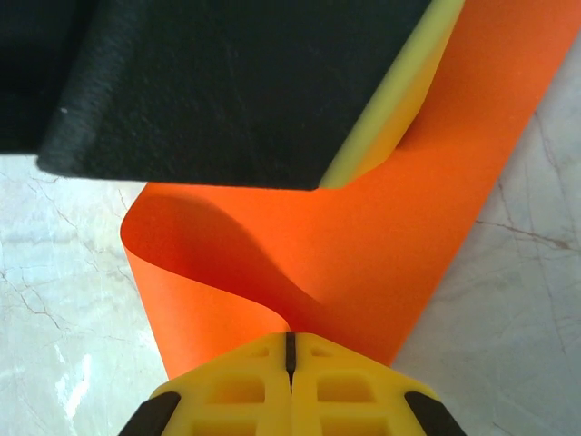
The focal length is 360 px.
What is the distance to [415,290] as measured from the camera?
86mm

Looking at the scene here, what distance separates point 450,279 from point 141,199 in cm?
9.1

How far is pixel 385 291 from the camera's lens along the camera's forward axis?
0.288 feet

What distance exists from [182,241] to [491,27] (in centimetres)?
9.3

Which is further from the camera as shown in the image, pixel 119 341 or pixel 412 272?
pixel 119 341

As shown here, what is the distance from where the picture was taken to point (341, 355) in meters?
0.08

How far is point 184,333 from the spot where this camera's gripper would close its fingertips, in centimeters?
3.5

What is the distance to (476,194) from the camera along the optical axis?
79mm

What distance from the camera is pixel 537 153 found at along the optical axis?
0.246ft

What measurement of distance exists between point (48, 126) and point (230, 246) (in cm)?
6.3

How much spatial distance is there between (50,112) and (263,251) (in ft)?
0.21

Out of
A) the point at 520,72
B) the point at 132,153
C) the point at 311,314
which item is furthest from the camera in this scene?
the point at 311,314

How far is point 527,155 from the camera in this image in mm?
76

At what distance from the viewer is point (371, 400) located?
64 millimetres

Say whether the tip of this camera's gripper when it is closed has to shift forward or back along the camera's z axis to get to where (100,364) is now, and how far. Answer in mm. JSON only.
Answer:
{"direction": "forward", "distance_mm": 59}

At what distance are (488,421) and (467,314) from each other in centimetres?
2.5

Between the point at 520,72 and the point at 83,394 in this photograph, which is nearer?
the point at 520,72

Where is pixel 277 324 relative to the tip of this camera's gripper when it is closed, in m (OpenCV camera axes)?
(-0.004, -0.007, 0.001)

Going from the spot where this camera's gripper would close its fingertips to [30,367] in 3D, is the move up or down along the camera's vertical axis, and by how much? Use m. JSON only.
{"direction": "down", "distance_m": 0.040}

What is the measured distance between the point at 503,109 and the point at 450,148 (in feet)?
0.04

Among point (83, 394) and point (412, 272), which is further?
point (83, 394)

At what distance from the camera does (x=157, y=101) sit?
3.9cm

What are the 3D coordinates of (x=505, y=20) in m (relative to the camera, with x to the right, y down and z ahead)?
(0.045, -0.041, 0.073)

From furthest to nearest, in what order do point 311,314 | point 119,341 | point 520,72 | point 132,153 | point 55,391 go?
point 55,391 > point 119,341 > point 311,314 > point 520,72 > point 132,153

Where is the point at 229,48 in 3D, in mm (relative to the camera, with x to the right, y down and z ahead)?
(-6, -19, 40)

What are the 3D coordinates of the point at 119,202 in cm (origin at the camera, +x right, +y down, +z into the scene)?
(-6.5, -0.7, 13.9)

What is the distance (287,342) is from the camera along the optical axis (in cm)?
8.3
